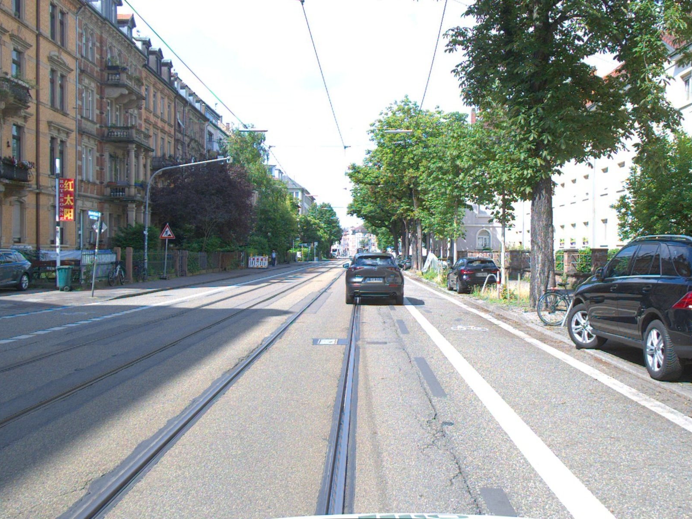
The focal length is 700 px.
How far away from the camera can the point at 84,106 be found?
4454 cm

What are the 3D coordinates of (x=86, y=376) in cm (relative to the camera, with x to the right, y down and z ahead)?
(-316, 136, 867)

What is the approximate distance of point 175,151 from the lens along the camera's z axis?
2575 inches

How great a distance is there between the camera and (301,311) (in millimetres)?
18560

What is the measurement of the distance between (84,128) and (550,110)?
34720 millimetres

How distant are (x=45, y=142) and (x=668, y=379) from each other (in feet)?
121

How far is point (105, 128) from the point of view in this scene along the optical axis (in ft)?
154

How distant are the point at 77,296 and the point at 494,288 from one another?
14581mm

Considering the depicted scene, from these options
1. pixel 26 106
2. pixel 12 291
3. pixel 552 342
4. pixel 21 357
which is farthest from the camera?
pixel 26 106

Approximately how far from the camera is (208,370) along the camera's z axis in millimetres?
9025

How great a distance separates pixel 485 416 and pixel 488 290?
18.3 m

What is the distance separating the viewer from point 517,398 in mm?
7469

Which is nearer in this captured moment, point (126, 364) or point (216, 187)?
point (126, 364)

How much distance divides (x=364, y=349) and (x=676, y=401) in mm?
4937

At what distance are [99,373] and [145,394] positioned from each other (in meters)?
1.86

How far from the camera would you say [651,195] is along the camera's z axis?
971 inches

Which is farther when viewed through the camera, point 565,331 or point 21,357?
point 565,331

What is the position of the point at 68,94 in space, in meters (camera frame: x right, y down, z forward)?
(-16.10, -9.13, 41.27)

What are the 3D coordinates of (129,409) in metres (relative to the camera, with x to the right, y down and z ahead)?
(-2.08, 1.38, 6.83)

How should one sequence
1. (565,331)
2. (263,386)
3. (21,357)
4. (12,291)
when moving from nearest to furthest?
(263,386)
(21,357)
(565,331)
(12,291)

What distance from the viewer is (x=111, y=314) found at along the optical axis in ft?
57.9

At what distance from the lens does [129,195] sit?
4703 centimetres

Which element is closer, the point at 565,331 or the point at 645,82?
the point at 565,331
